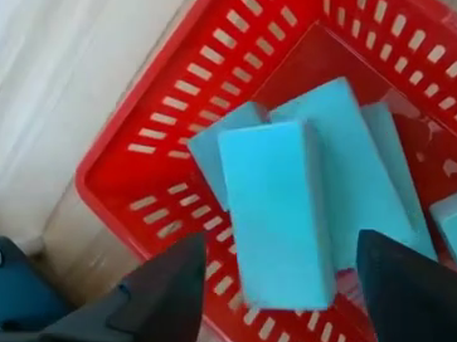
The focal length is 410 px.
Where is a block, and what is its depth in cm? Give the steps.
Pixel: (270, 154)
Edges: (265, 124), (292, 309)
Apparent size = √((292 - 265)² + (309 - 124)²) = 187 px
Physical size ≈ 5.4 cm
Distance from the camera = focal length × physical size / apparent size = 410 × 5.4 / 187 = 11.8 cm
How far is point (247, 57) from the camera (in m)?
0.155
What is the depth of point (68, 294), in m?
0.214
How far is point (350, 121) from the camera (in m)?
0.133
